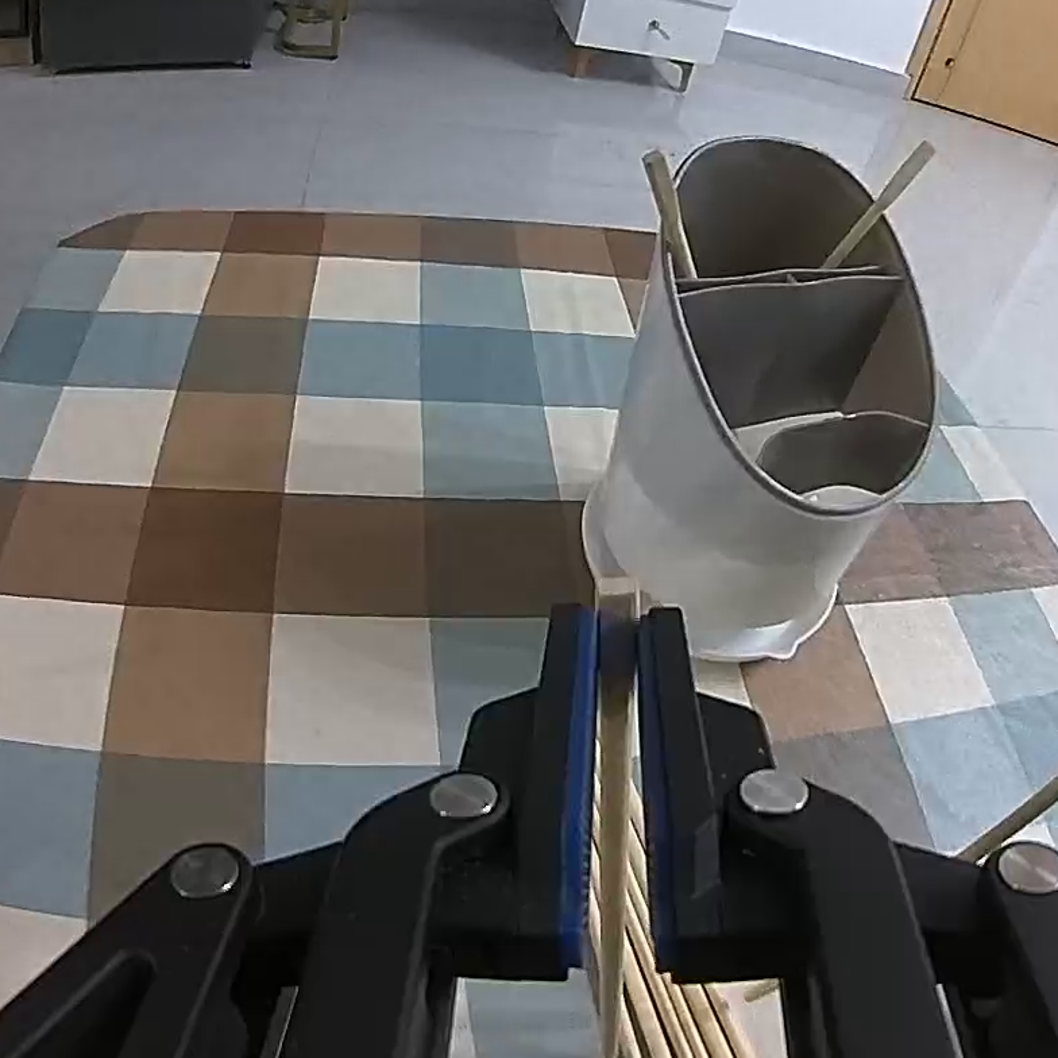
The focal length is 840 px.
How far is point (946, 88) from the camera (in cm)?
242.8
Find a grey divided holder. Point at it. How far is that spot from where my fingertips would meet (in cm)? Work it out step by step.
Where the fingertips would meet: at (608, 647), depth ≈ 13.1 cm
Grey divided holder: at (782, 383), depth ≈ 31.4 cm
Ahead = object depth - fingertip depth = 31.4 - 13.1 = 18.3 cm
Right of the fingertips ≈ 6.6 cm
Down from the fingertips ≈ -5.3 cm
Total distance = √(ahead² + right² + down²) = √(18.3² + 6.6² + (-5.3)²) = 20.2 cm
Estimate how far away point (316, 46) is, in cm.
159.9
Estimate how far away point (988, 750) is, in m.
0.325
